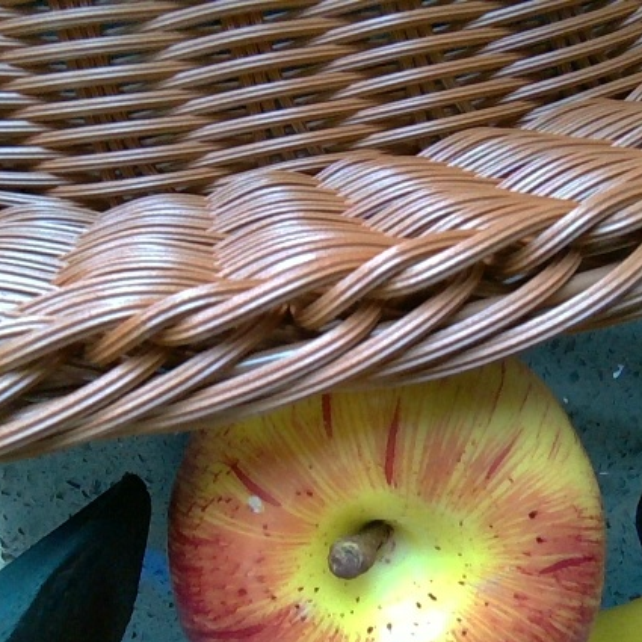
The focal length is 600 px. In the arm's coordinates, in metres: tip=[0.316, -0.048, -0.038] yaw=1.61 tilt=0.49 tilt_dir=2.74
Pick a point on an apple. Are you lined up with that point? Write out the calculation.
Apple: pixel (388, 552)
Where the gripper would land: (386, 497)
Error right in the picture ~ -0.001 m
Error up in the picture ~ -0.008 m
Picture right, in the arm's axes = (cos(yaw), sin(yaw)) = (cos(1.61), sin(1.61)) = (-0.039, 0.999)
Picture up, in the arm's axes = (-sin(yaw), cos(yaw)) = (-0.999, -0.039)
Move = error right * picture right + error up * picture up = -0.001 * (-0.039, 0.999) + (-0.008) * (-0.999, -0.039) = (0.008, -0.001) m
New position = tip + move = (0.316, -0.048) + (0.008, -0.001) = (0.324, -0.049) m
Length of the move = sqrt(0.008**2 + (-0.001)**2) = 0.008 m
Lined up (within 0.02 m)? 0.008 < 0.02, so yes
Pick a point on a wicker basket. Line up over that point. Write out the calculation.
Wicker basket: pixel (150, 215)
Where the gripper would land: (386, 497)
Error right in the picture ~ -0.039 m
Error up in the picture ~ 0.048 m
Picture right, in the arm's axes = (cos(yaw), sin(yaw)) = (cos(1.61), sin(1.61)) = (-0.039, 0.999)
Picture up, in the arm's axes = (-sin(yaw), cos(yaw)) = (-0.999, -0.039)
Move = error right * picture right + error up * picture up = -0.039 * (-0.039, 0.999) + 0.048 * (-0.999, -0.039) = (-0.046, -0.041) m
New position = tip + move = (0.316, -0.048) + (-0.046, -0.041) = (0.270, -0.089) m
Length of the move = sqrt((-0.046)**2 + (-0.041)**2) = 0.062 m
Lined up to begin with (within 0.02 m)? 0.062 >= 0.02, so no
